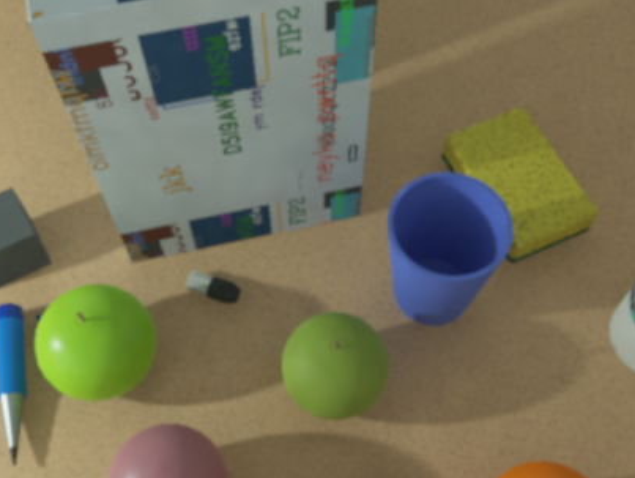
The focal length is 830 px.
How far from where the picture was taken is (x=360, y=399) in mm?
476

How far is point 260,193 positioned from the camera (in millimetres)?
529

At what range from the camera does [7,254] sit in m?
0.534

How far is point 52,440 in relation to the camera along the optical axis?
508mm

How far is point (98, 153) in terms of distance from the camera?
17.97 inches

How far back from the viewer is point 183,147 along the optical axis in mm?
470

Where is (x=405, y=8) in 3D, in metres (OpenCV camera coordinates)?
(0.072, -0.187, 0.681)

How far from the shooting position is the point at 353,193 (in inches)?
21.88

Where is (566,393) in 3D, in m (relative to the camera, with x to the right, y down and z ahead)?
(0.156, 0.097, 0.522)

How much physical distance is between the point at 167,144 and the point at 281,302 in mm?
143

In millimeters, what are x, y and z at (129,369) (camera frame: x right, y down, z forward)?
(-109, 76, 483)

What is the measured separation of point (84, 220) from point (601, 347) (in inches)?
14.16

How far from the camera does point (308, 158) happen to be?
508 millimetres

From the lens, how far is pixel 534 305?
0.552 meters
